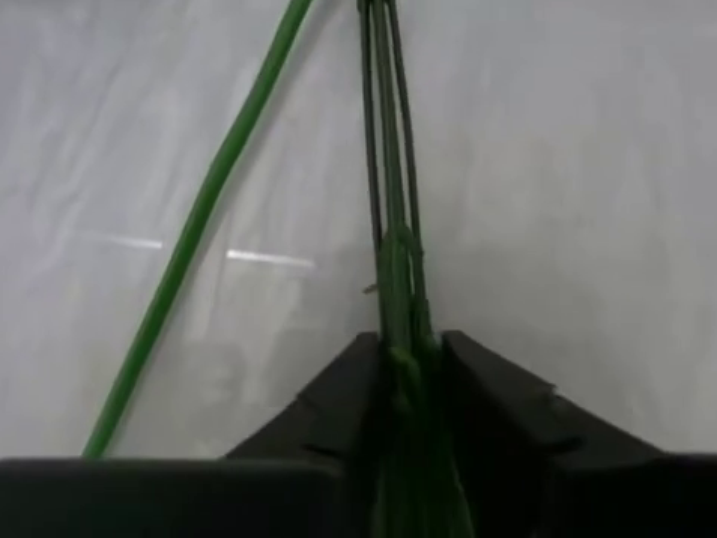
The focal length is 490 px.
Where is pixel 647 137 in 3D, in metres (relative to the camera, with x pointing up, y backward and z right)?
(0.031, -0.114, 0.068)

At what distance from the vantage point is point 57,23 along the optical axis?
11.4 centimetres

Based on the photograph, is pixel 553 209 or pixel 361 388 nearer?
pixel 361 388

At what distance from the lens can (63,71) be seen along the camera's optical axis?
0.113 m

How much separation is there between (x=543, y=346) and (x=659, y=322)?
28mm

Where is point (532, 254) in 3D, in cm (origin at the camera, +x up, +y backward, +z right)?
(0.3, -11.2, 4.0)

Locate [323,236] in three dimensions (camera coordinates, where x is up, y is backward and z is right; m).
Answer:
(0.007, -0.112, -0.008)

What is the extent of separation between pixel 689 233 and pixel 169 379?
12.5 cm

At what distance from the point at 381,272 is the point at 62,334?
0.241ft

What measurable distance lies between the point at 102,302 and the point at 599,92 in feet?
0.411

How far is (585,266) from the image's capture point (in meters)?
0.112

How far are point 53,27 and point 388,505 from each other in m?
0.131

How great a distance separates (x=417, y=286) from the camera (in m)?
0.109

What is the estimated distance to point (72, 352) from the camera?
109 millimetres

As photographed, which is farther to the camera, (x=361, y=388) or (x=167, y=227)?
(x=167, y=227)

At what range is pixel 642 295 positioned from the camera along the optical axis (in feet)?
0.368

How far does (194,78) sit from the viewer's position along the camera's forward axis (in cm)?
11.3

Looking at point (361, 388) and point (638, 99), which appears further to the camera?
point (638, 99)

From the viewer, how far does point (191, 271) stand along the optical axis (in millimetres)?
111

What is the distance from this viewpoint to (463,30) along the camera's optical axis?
11.5cm

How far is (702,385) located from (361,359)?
84 millimetres
